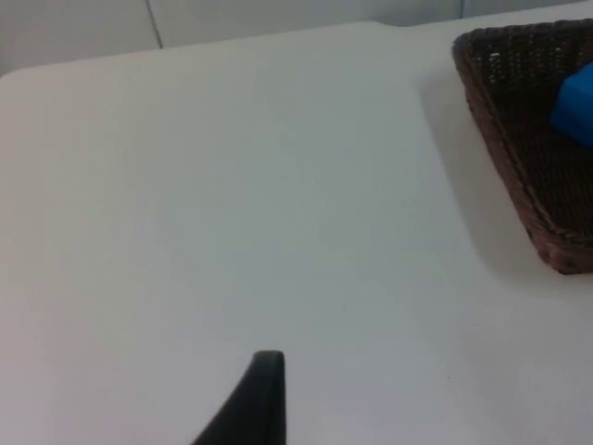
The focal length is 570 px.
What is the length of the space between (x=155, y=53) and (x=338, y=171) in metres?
0.322

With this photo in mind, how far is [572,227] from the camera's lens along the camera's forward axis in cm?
49.0

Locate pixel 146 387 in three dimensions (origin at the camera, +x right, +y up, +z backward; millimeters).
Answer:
(-116, -116, -431)

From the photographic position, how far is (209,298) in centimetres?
48.0

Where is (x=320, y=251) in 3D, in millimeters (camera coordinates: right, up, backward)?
(18, -17, -505)

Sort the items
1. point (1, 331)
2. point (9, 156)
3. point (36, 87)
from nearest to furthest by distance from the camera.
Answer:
point (1, 331) < point (9, 156) < point (36, 87)

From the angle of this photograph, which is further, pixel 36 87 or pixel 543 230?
pixel 36 87

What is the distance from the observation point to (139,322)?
46.8 cm

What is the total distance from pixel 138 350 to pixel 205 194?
174 millimetres

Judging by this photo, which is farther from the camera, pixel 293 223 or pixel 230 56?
pixel 230 56

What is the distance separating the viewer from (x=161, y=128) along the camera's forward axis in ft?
2.070

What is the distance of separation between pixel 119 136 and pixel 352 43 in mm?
310

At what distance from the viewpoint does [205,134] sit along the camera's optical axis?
24.38 inches

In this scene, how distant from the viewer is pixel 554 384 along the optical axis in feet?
1.356

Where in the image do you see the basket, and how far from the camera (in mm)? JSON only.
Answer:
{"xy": [519, 177], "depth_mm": 457}

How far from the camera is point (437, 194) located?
0.541m

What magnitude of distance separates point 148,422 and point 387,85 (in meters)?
0.443

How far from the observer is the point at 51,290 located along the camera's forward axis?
1.624 feet
